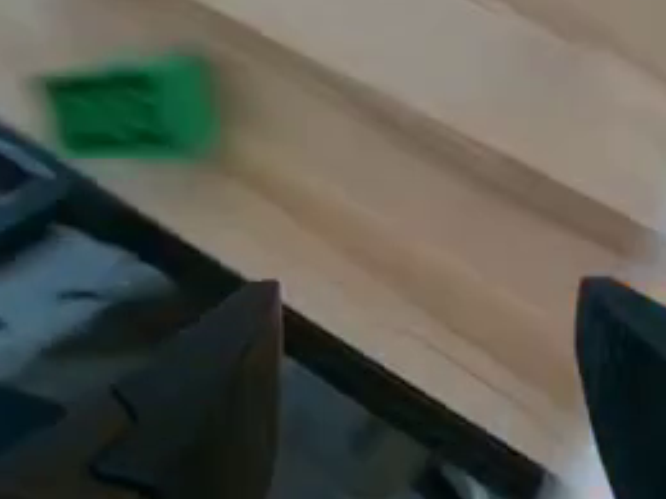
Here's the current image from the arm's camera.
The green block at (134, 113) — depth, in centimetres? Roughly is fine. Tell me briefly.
The depth of the green block at (134, 113) is 27 cm.
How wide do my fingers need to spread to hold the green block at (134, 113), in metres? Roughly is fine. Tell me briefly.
The width across the green block at (134, 113) works out to 0.03 m.
